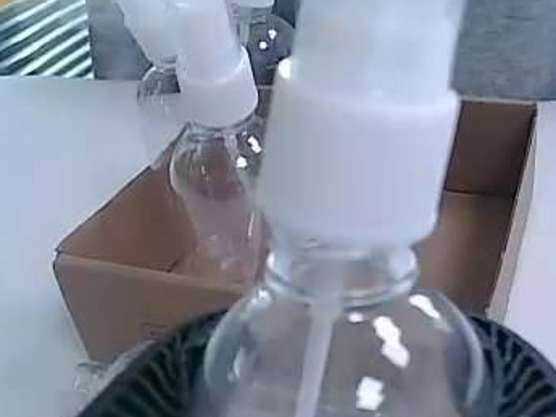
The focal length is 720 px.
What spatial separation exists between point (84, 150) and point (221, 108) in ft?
0.721

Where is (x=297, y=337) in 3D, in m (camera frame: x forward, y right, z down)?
(0.096, 0.003, 0.017)

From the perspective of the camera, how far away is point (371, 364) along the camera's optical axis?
0.093 meters

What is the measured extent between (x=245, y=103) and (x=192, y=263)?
11.3 centimetres

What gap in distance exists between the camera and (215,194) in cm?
23.8

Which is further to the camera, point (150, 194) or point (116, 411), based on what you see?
point (150, 194)

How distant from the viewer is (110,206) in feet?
0.960

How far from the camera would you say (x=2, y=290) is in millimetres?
328

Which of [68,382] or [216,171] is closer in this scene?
[216,171]

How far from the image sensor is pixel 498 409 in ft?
0.309

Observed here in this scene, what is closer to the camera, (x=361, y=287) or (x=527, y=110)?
(x=361, y=287)

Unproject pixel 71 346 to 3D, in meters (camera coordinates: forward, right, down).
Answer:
(0.293, -0.079, 0.054)

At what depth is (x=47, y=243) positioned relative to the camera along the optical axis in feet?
1.156

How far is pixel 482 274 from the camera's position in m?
0.294

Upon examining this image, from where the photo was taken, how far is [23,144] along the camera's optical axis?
0.436 m

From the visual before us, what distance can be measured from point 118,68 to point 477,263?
1.004 feet

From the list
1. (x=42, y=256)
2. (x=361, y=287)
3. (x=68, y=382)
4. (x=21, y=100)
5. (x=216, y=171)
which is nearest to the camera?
(x=361, y=287)

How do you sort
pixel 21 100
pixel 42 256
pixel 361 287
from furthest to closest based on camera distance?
1. pixel 21 100
2. pixel 42 256
3. pixel 361 287

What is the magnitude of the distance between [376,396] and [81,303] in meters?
0.198

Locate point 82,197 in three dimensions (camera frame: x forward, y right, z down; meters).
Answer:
(0.381, -0.098, -0.006)

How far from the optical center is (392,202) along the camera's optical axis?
82mm

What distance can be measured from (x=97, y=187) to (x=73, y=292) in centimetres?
12.6
